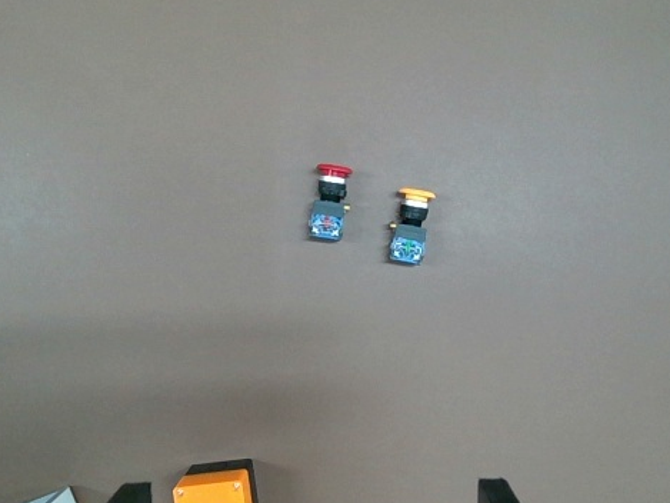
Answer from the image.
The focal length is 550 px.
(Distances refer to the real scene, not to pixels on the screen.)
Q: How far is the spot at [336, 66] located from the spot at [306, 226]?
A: 174 millimeters
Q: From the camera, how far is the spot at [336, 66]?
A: 605 millimeters
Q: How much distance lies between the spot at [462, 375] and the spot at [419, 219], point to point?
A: 180 millimeters
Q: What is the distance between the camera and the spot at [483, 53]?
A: 598 millimeters
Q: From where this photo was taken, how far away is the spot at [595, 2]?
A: 593 millimeters
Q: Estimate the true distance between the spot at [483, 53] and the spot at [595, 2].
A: 129 millimeters
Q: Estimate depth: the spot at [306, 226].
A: 607 millimeters
